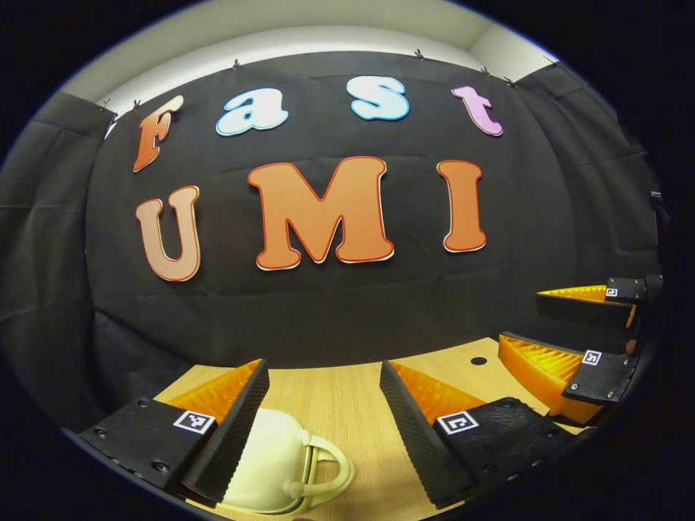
depth of the spot at (274, 157)
Measure in centimeters. 57.7 cm
The spot at (368, 384) and the spot at (279, 350): which of them is farther from the lens? the spot at (279, 350)
Calculate the distance from the spot at (214, 168) to the spot at (146, 191). Measure in centimeters. 29.8 cm
Report the depth difference of the spot at (175, 183) with respect to the spot at (420, 401). Measure in centimeters. 46.8 cm
what depth is the spot at (146, 191) at
Measure in centimeters. 54.3 cm
i need the depth for the spot at (214, 168)
Measure in centimeters. 56.3 cm
Estimate, in the real 3D scene, the distance from the spot at (279, 350) to the spot at (175, 183). Measure in centimeters. 70.4 cm
Straight-line distance, the spot at (274, 157) to the spot at (368, 384)? Measure in centimeters. 77.7 cm
